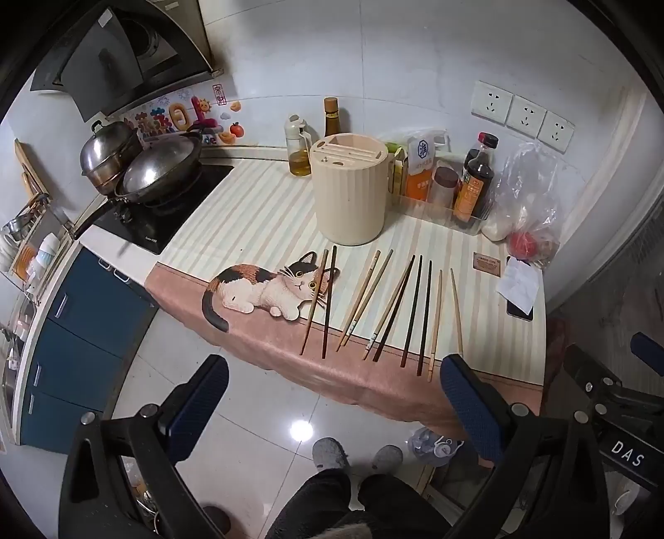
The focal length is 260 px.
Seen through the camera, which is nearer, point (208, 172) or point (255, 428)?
point (208, 172)

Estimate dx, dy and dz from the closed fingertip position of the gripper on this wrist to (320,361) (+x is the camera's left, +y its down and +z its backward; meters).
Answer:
(0.022, 0.107, -0.300)

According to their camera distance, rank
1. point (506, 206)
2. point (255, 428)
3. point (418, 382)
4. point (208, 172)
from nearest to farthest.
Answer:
1. point (418, 382)
2. point (506, 206)
3. point (208, 172)
4. point (255, 428)

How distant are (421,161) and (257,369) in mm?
1138

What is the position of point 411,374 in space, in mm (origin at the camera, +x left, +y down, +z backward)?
(-137, 163, -408)

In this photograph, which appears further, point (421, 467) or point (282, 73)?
point (421, 467)

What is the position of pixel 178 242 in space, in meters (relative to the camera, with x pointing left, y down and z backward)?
(0.433, -0.107, -0.608)

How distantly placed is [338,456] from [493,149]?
1183mm

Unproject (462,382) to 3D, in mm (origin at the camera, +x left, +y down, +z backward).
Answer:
(-52, 41, -86)

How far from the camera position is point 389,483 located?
2.004ft

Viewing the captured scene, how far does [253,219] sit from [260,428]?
955 mm

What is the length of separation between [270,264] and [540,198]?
0.643 metres

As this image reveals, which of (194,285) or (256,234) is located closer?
(194,285)

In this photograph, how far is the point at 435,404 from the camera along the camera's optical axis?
37.6 cm

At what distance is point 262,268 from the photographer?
541 mm

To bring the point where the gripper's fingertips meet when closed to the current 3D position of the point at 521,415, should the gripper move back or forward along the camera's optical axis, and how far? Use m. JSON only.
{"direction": "back", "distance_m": 0.071}

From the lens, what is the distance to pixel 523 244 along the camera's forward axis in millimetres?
463

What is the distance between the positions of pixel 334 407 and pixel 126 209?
3.949ft

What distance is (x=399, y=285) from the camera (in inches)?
19.51

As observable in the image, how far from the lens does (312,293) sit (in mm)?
503

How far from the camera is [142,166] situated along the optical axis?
0.552 m

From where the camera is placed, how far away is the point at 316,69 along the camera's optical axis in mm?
471

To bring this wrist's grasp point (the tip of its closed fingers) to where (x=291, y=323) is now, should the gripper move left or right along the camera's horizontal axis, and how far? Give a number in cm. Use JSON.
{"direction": "left", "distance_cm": 7.8}

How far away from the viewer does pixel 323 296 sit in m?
0.498

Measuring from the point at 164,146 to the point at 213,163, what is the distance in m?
0.234

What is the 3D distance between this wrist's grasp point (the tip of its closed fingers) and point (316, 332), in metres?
0.336

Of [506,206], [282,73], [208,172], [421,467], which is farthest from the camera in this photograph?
[421,467]
